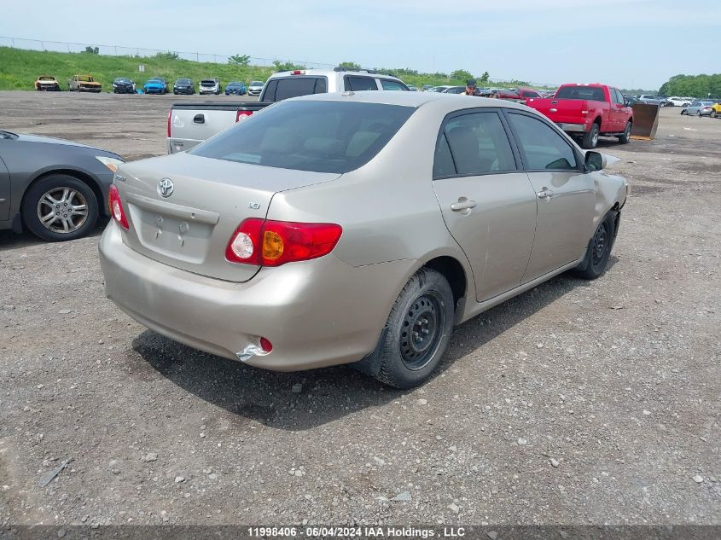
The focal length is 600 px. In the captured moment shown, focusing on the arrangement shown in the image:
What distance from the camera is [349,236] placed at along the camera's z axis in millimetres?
2869

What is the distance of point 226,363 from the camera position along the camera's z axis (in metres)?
3.77

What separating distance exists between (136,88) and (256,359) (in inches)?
2473

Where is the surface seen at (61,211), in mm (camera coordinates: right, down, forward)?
(-3116, -612, 6227)

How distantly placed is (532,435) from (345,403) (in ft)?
3.34

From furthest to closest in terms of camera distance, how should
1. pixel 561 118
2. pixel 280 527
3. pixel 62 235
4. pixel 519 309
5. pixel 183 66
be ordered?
pixel 183 66 → pixel 561 118 → pixel 62 235 → pixel 519 309 → pixel 280 527

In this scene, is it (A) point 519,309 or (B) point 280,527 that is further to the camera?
(A) point 519,309

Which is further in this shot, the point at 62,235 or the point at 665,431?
the point at 62,235

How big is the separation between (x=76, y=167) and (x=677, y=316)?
587 cm

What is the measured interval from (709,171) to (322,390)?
13905 millimetres

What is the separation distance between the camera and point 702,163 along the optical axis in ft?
51.5

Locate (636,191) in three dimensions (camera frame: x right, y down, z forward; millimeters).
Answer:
(5012, -1423, 10852)

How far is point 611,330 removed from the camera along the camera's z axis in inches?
180

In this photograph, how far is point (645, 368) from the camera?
398 centimetres

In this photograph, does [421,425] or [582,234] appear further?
[582,234]

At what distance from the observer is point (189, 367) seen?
146 inches

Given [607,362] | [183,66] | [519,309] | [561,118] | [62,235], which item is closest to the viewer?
[607,362]

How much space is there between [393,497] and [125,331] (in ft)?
7.89

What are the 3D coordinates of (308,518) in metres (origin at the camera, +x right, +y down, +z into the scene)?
(-0.22, 1.04, 2.51)

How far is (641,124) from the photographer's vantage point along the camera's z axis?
22.9 metres

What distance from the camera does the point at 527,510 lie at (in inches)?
103

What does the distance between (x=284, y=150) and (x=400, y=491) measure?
6.43 ft

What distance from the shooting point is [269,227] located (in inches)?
108
